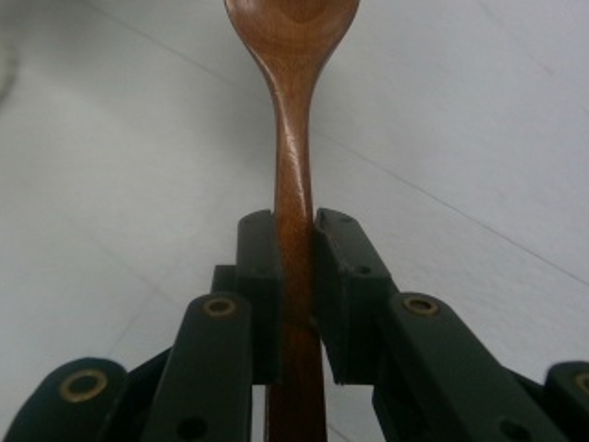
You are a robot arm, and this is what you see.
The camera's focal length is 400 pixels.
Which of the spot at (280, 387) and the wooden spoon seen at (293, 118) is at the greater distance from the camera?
The more distant is the wooden spoon seen at (293, 118).
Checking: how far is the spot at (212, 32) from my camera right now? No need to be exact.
Its depth is about 19 cm.
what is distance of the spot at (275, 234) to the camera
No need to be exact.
That's 9 cm.
